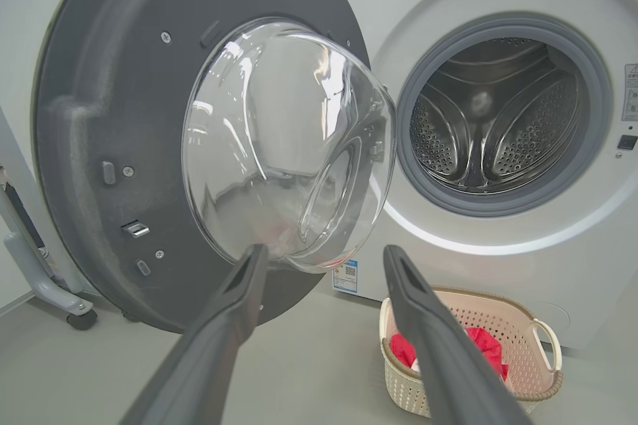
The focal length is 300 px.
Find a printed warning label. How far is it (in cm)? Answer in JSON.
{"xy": [633, 69], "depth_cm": 37.5}
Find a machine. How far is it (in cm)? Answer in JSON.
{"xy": [488, 224], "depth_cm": 55.5}
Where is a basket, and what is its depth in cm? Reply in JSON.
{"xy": [485, 310], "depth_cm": 58.7}
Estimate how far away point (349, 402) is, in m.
0.535
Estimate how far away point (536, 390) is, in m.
0.472
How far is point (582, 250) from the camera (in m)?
0.492
